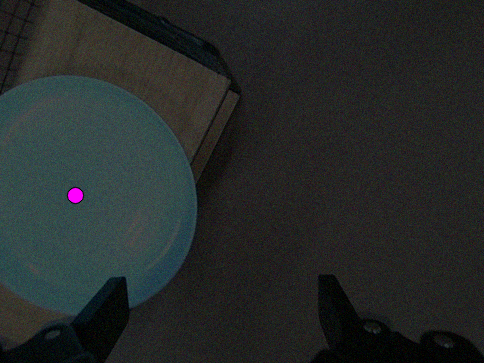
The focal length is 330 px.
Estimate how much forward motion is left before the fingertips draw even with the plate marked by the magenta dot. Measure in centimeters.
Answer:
8.9
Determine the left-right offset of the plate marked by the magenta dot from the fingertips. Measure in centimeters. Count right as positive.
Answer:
-11.9
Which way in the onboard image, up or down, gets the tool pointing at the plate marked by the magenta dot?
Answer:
up
